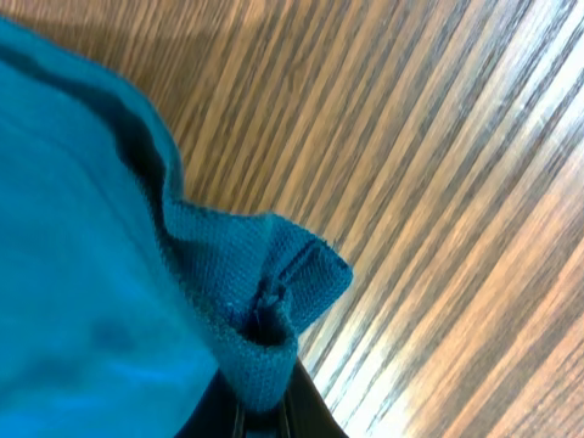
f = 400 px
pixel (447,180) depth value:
12.9 centimeters
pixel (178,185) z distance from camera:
13.2 centimeters
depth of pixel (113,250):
14.3 centimeters
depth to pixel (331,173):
13.1 centimeters
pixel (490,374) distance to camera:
14.7 centimeters
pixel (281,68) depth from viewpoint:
12.3 centimeters
